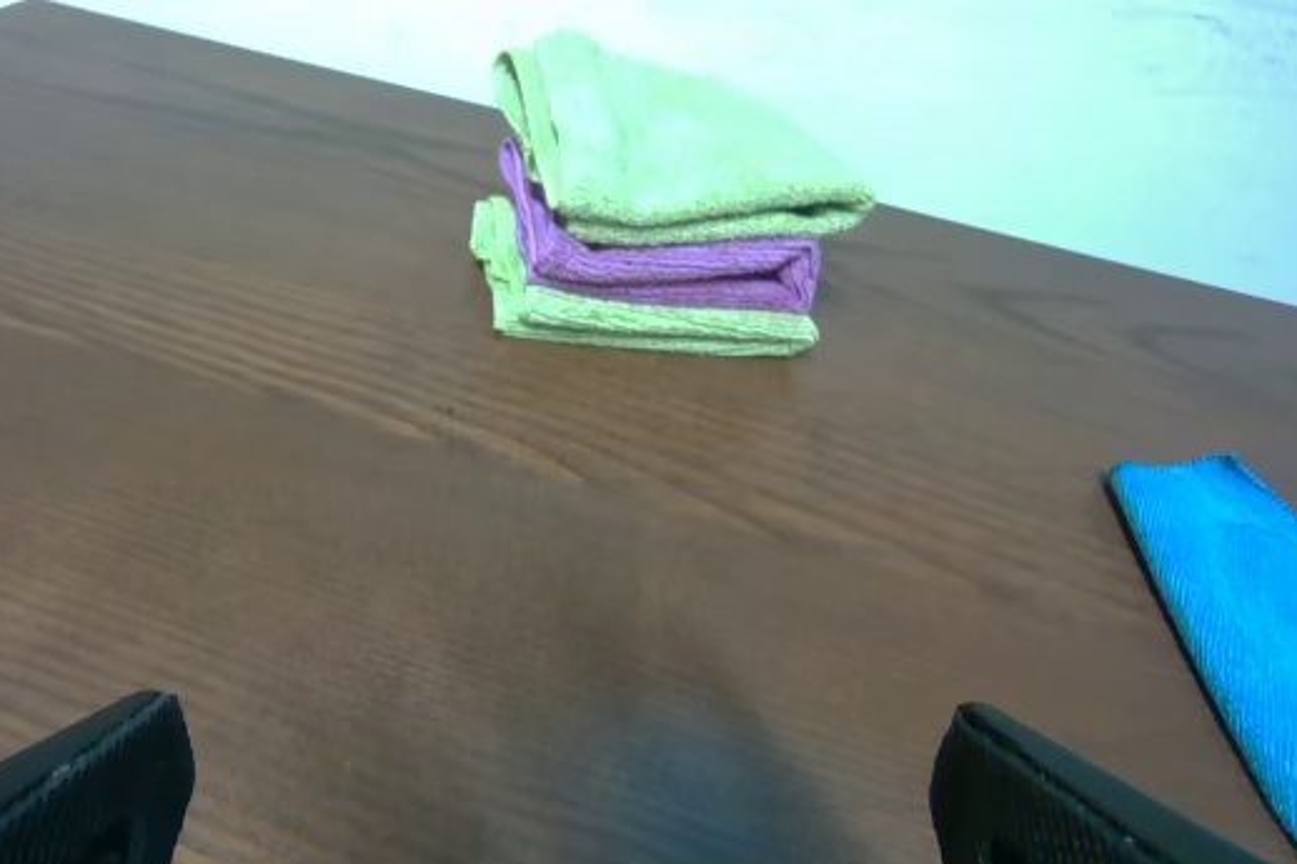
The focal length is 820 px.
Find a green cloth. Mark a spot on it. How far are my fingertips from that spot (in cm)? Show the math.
Where the fingertips would meet: pixel (548, 739), depth ≈ 9.5 cm
Green cloth: pixel (669, 164), depth ≈ 35.1 cm
Forward = object depth - fingertip depth = 35.1 - 9.5 = 25.6 cm
Right of the fingertips ≈ 5.0 cm
Down from the fingertips ≈ -15.8 cm
Distance = √(forward² + right² + down²) = √(25.6² + 5.0² + (-15.8)²) = 30.5 cm
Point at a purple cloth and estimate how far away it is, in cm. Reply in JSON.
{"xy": [754, 274], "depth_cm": 37.7}
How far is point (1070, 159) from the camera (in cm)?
53.9
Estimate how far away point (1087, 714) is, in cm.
28.0
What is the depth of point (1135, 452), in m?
0.40
